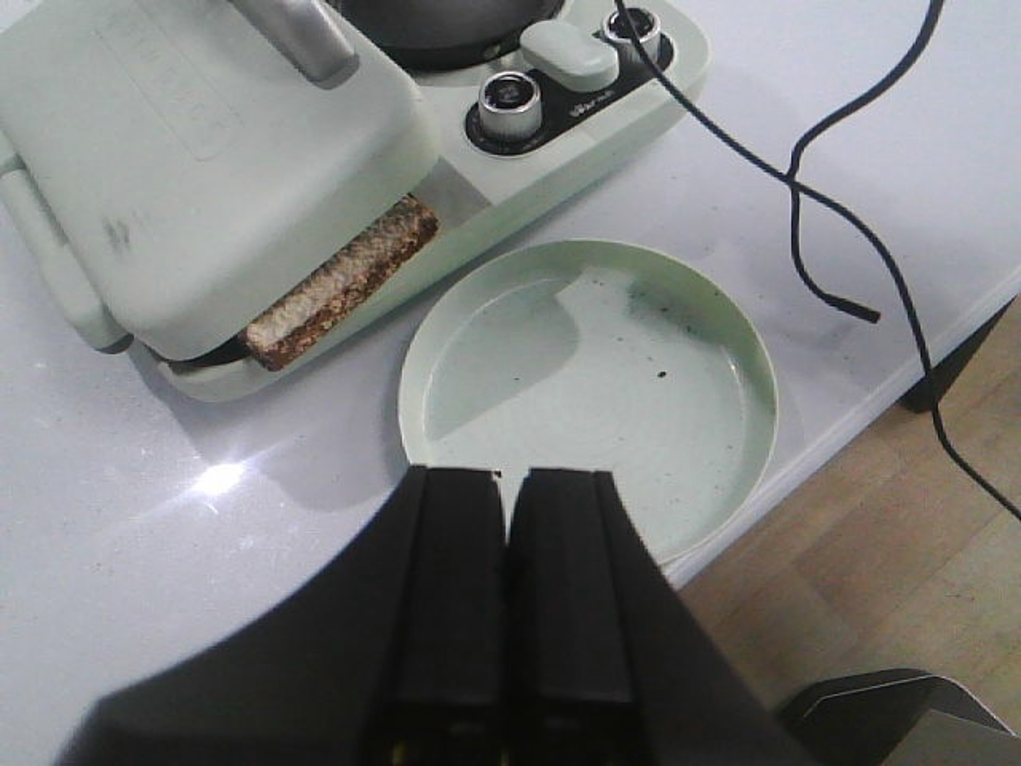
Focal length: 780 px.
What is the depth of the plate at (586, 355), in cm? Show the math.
Actual span ≈ 18.3 cm
Edges: (423, 323), (771, 448)
Apparent span = √((771 − 423)² + (448 − 323)²) = 370 px
Distance = focal length × actual span ÷ apparent span = 780 × 18.3 ÷ 370 = 38.6 cm
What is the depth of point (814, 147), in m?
0.482
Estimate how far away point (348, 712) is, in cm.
6.6
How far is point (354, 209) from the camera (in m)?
0.344
